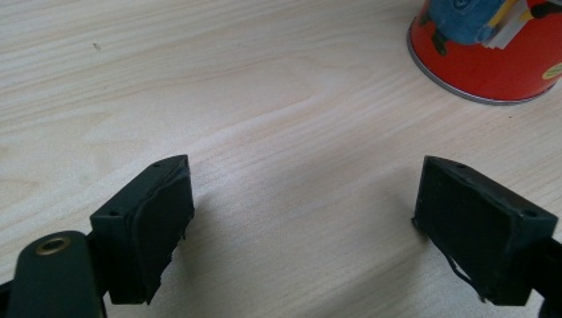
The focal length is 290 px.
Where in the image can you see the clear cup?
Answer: This image doesn't seem to have a clear cup in it.
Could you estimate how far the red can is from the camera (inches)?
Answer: Somewhere near 4 in.
